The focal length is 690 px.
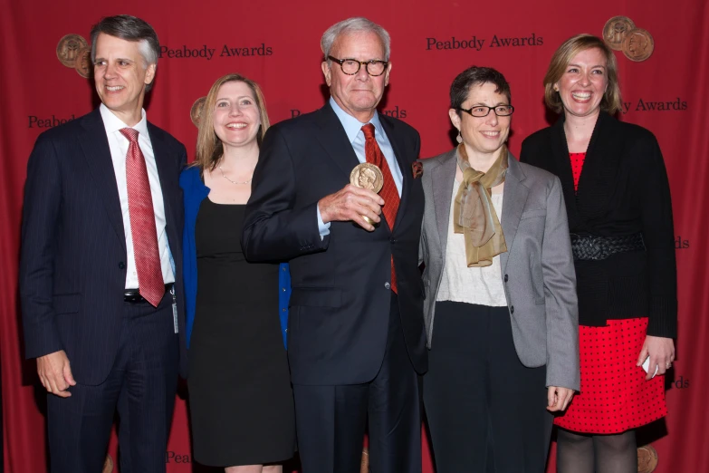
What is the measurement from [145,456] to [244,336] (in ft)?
1.99

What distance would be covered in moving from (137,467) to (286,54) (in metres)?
2.42

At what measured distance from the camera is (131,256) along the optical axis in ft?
8.70

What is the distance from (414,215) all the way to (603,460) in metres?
1.48

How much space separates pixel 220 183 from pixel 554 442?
108 inches

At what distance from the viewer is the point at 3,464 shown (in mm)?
4090

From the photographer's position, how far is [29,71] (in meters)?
4.04

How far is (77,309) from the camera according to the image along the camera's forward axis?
2568mm

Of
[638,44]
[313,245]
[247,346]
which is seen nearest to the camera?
[313,245]

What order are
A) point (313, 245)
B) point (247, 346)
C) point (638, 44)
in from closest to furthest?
point (313, 245) < point (247, 346) < point (638, 44)

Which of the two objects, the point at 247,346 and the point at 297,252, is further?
the point at 247,346

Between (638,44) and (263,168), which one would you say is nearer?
(263,168)

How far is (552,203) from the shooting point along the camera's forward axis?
2.71 m

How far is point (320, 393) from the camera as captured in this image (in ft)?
8.21

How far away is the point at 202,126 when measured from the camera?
10.4ft

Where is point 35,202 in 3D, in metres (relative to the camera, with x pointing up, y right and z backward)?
(0.12, -1.17, -2.52)

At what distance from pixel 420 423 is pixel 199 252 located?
117 centimetres

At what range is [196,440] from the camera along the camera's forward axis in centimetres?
300

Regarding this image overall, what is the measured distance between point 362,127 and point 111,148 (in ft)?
3.28

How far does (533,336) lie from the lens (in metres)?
2.61

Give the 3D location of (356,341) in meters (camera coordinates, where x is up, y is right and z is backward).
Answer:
(-0.38, 0.01, -2.49)

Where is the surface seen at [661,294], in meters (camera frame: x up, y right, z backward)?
(-0.25, 1.33, -2.97)

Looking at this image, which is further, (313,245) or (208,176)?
(208,176)
